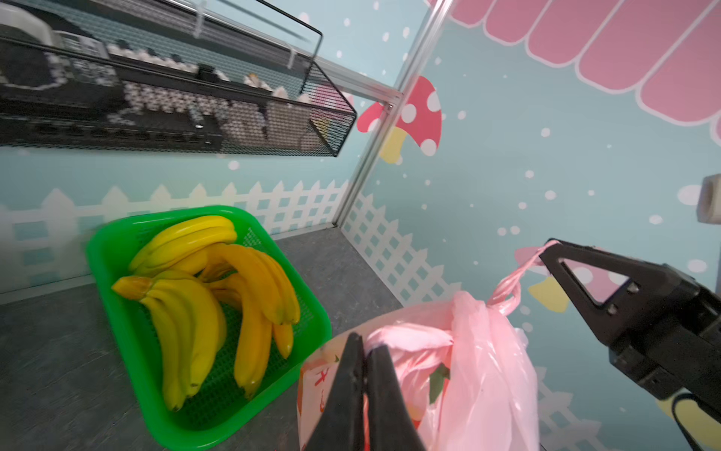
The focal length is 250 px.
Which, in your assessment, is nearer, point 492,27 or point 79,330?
point 79,330

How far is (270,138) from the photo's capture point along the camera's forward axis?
34.1 cm

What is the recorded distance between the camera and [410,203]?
2.434 feet

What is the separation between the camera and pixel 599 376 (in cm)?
50.5

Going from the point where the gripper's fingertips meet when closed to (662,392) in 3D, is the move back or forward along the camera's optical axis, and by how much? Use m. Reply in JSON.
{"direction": "forward", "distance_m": 0.070}

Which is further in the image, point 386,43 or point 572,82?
point 386,43

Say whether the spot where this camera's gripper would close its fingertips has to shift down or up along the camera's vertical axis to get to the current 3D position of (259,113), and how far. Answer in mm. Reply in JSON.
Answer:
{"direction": "up", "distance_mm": 168}

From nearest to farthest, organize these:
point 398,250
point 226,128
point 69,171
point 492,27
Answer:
point 226,128, point 69,171, point 492,27, point 398,250

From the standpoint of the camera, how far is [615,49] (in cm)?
43.6

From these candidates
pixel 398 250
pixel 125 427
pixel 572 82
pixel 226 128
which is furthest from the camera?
pixel 398 250

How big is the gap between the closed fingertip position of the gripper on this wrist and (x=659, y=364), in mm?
216

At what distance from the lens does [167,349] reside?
37.7cm

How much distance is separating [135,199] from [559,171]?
79.6 cm

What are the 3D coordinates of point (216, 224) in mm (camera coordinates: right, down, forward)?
(-288, 11, 490)

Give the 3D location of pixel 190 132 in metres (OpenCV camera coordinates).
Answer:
(-0.187, -0.086, 0.271)

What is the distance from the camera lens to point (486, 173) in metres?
0.599

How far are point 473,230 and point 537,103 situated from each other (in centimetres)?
28.7

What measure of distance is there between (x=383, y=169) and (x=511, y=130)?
0.354 m

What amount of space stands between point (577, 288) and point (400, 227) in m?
0.560

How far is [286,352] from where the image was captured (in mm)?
440

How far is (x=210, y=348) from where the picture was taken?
35.4 centimetres

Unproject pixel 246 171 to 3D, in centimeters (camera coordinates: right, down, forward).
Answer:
(-25.8, -9.7, 55.4)

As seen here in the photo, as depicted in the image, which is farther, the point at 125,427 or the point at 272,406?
the point at 272,406

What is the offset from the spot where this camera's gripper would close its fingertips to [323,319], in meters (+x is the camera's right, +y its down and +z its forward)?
(-0.076, 0.126, 0.373)

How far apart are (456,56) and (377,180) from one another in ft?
1.205

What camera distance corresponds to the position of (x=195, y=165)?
473mm

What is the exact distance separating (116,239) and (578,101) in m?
0.849
